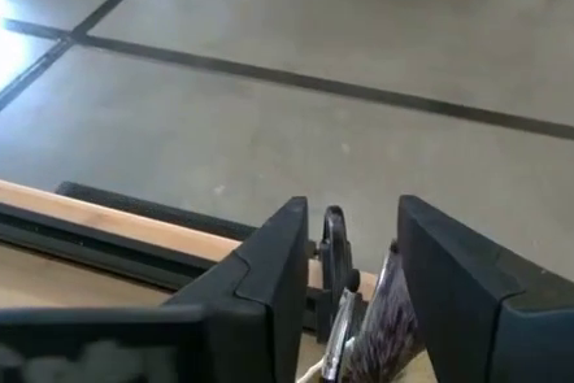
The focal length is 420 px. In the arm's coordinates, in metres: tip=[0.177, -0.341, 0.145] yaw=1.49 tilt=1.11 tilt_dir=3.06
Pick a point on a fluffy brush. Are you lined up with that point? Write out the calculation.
Fluffy brush: at (388, 345)
Going straight down, the gripper lands at: (354, 278)
Gap right in the image ≈ 0.008 m
Gap up in the image ≈ -0.023 m
Image right, in the arm's axes = (cos(yaw), sin(yaw)) = (cos(1.49), sin(1.49)) = (0.081, 0.997)
Image up, in the arm's axes = (-sin(yaw), cos(yaw)) = (-0.997, 0.081)
Move = gap right × image right + gap up × image up = 0.008 × (0.081, 0.997) + (-0.023) × (-0.997, 0.081) = (0.024, 0.006) m
New position = tip + move = (0.177, -0.341) + (0.024, 0.006) = (0.201, -0.335) m
Distance to move = √(0.024² + 0.006²) = 0.025 m
Lined up (within 0.02 m)? 0.025 ≥ 0.02, so no
